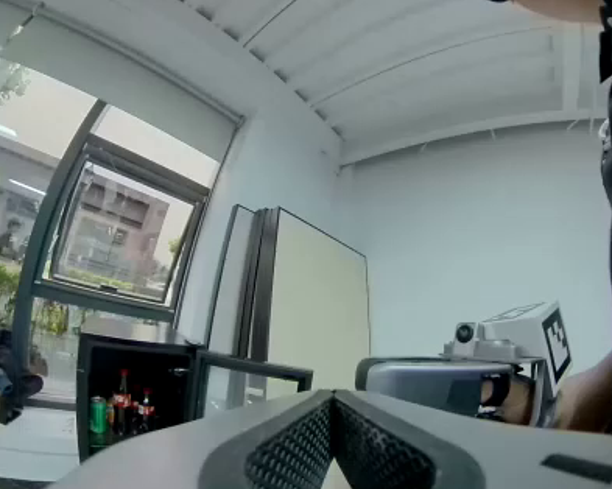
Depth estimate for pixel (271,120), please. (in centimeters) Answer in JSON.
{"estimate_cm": 174}

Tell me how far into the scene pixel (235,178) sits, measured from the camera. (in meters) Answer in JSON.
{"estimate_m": 1.51}

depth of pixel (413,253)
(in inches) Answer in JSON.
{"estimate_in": 61}

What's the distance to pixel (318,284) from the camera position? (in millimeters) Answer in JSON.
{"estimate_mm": 1330}

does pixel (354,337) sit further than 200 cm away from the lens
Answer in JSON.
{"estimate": false}

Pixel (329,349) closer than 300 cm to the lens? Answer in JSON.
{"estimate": true}

